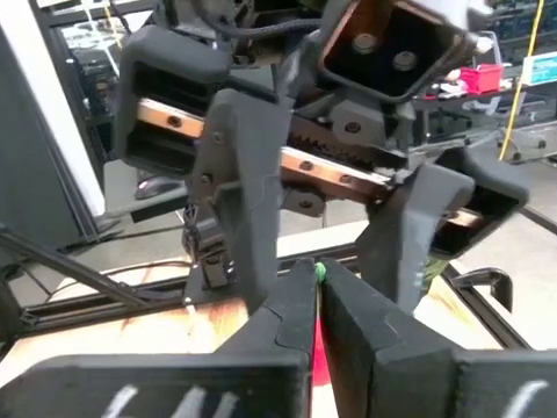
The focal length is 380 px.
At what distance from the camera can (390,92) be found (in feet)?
0.519

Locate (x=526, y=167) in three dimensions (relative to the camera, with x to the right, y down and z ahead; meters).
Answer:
(2.143, -0.356, 3.206)

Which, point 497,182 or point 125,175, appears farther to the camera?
point 125,175

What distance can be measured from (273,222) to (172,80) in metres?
0.078

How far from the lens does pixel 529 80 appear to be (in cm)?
227.7

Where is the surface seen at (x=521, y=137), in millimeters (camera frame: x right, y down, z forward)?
(2432, -713, 3709)

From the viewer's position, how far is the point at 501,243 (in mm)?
2240

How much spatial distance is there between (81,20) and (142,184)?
9.950 ft

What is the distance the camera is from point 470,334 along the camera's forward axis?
1.632 feet

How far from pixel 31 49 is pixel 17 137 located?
773mm

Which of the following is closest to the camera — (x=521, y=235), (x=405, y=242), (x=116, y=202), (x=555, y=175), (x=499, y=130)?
(x=405, y=242)

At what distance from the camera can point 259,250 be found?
125mm

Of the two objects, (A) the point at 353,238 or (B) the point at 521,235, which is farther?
(B) the point at 521,235

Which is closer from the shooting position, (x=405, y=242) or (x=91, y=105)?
(x=405, y=242)

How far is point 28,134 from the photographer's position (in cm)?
298.0

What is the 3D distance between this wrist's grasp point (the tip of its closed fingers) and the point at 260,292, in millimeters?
21

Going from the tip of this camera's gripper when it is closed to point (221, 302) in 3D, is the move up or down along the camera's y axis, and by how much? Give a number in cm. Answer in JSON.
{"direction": "down", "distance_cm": 14.4}

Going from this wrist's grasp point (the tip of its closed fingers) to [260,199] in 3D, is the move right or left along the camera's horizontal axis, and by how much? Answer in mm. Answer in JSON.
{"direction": "left", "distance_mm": 19}

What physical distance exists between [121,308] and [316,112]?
624 mm

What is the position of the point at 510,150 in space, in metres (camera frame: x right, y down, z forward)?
(2.151, -0.544, 3.450)

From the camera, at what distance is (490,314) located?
51.4 centimetres

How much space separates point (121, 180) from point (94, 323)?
67.0 cm

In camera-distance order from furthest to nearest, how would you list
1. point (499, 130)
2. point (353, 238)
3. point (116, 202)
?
point (499, 130) → point (116, 202) → point (353, 238)

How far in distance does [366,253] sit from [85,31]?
3950mm

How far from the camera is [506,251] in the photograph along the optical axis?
215.9cm

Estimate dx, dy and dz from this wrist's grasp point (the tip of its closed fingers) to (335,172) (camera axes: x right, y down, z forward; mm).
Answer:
(14, -35, 63)

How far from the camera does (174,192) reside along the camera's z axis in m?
1.055
